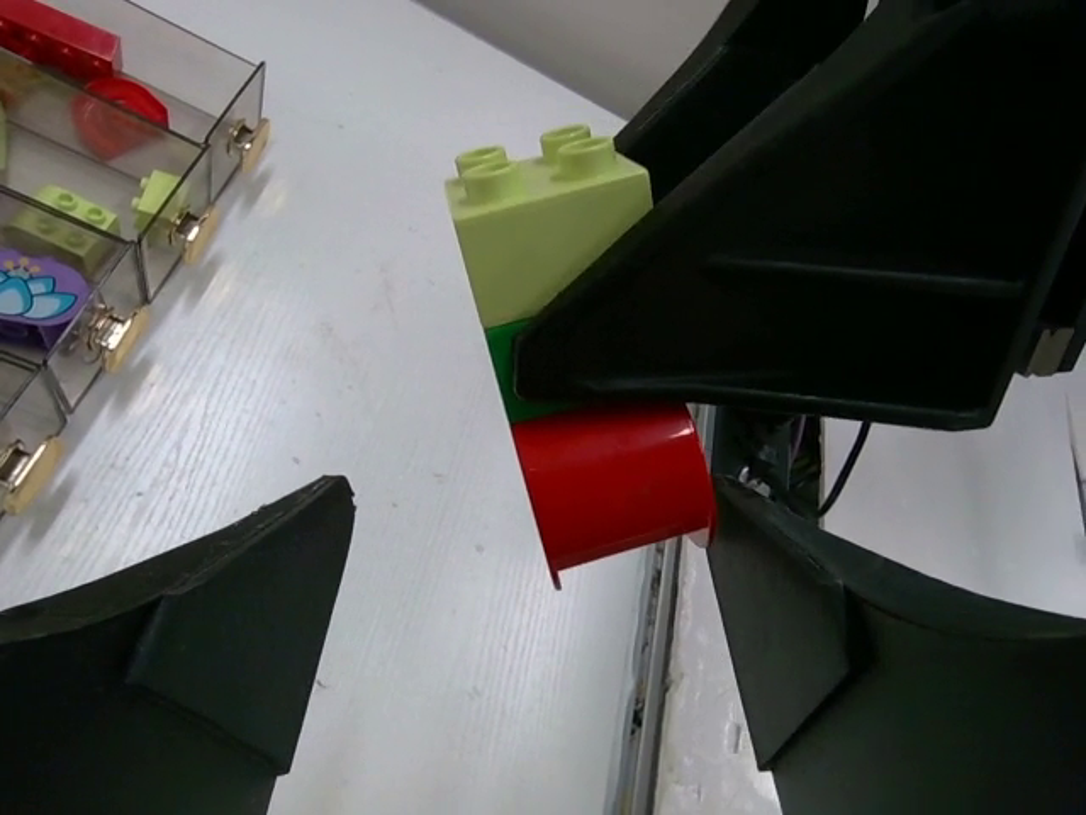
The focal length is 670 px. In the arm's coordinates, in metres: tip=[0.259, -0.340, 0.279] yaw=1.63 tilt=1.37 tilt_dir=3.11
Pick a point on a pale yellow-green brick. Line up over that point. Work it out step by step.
Pale yellow-green brick: pixel (533, 219)
Going straight down, the gripper lands at: (521, 489)
Offset right in the image ≈ -0.020 m
Offset up in the image ≈ 0.022 m
Image right, in the arm's axes = (cos(yaw), sin(yaw)) = (cos(1.63), sin(1.63)) = (-0.059, 0.998)
Image up, in the arm's axes = (-sin(yaw), cos(yaw)) = (-0.998, -0.059)
Move = offset right · image right + offset up · image up = -0.020 · (-0.059, 0.998) + 0.022 · (-0.998, -0.059) = (-0.021, -0.021) m
Target = tip + move = (0.259, -0.340) + (-0.021, -0.021) = (0.238, -0.361) m
Distance to move = √((-0.021)² + (-0.021)²) = 0.030 m
Lined up already (within 0.02 m)? 0.030 ≥ 0.02, so no
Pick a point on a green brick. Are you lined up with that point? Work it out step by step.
Green brick: pixel (39, 233)
Going straight down, the gripper lands at: (521, 489)
Offset right in the image ≈ -0.198 m
Offset up in the image ≈ 0.204 m
Image right, in the arm's axes = (cos(yaw), sin(yaw)) = (cos(1.63), sin(1.63)) = (-0.059, 0.998)
Image up, in the arm's axes = (-sin(yaw), cos(yaw)) = (-0.998, -0.059)
Move = offset right · image right + offset up · image up = -0.198 · (-0.059, 0.998) + 0.204 · (-0.998, -0.059) = (-0.192, -0.210) m
Target = tip + move = (0.259, -0.340) + (-0.192, -0.210) = (0.067, -0.550) m
Distance to move = √((-0.192)² + (-0.210)²) = 0.285 m
Lined up (within 0.02 m)? 0.285 ≥ 0.02, so no
